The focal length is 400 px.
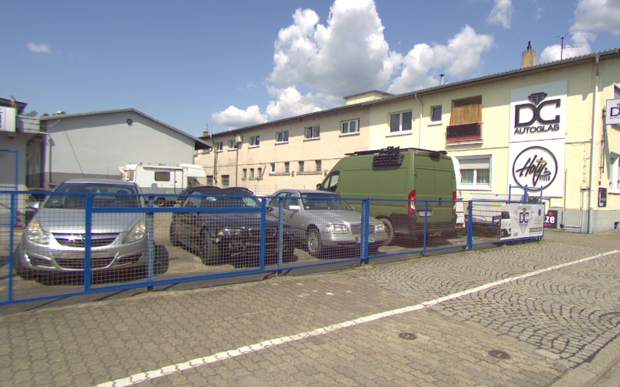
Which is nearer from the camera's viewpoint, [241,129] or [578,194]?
[578,194]

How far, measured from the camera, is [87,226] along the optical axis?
18.2 feet

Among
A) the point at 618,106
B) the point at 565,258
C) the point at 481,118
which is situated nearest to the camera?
the point at 565,258

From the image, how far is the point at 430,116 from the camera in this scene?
2285 centimetres

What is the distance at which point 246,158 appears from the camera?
39.4 metres

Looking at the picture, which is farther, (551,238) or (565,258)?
(551,238)

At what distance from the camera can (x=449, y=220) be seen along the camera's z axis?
11.0 meters

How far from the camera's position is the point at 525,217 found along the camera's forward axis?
39.4ft

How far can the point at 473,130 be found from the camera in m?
20.5

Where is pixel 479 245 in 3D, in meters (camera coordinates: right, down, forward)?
(4.77, 1.41, 10.99)

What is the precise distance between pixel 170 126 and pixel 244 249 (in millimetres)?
29349

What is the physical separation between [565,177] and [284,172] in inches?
858

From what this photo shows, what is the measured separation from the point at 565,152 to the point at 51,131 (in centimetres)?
3185

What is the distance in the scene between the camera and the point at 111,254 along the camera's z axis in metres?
5.55

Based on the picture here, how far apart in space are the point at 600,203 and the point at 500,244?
8.29 meters

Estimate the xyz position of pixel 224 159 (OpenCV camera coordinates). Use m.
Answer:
(-9.04, -3.49, 42.89)

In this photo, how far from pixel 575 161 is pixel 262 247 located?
15888 millimetres

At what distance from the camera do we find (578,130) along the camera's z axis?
16954mm

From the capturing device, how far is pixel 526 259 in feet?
29.6

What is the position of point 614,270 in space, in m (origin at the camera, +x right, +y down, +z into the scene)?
(6.17, 1.51, 7.87)

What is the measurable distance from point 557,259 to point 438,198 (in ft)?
10.1

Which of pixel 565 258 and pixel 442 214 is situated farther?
pixel 442 214

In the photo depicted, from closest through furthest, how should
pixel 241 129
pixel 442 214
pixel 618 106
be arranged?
pixel 442 214, pixel 618 106, pixel 241 129
